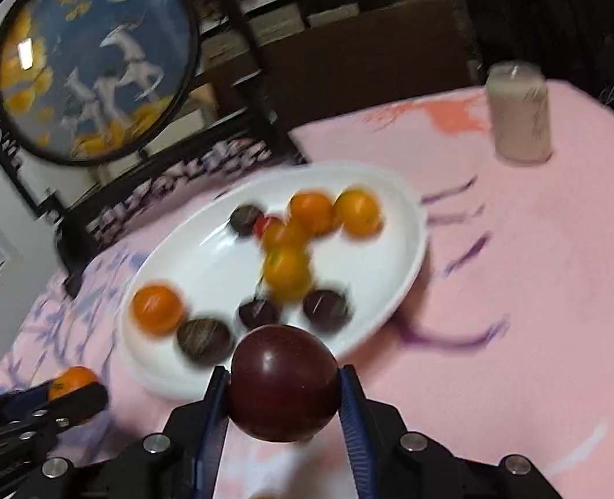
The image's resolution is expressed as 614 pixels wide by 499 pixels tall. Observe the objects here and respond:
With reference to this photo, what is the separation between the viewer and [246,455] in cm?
17.4

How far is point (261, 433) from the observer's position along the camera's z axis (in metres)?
0.103

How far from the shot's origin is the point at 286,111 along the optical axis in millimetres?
1133

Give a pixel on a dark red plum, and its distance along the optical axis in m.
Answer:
(285, 383), 0.102 m

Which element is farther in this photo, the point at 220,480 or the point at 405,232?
the point at 405,232

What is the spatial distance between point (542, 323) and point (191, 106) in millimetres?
1222

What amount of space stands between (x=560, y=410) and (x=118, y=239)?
559 millimetres

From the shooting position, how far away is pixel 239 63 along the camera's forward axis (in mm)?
1057

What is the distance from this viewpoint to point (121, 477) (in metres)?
0.054

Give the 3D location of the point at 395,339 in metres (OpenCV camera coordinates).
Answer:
(0.054, 0.054, 0.205)

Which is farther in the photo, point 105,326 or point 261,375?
point 105,326

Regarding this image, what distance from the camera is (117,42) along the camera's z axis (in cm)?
35.1

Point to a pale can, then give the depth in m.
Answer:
(520,120), 0.269 m

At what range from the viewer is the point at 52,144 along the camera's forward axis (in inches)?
15.04

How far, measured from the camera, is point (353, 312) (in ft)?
0.738

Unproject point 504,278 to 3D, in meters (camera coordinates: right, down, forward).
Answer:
(0.129, 0.016, 0.206)

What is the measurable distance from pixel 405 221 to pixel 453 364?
113 mm

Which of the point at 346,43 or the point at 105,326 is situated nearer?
the point at 105,326

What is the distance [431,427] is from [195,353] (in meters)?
0.151
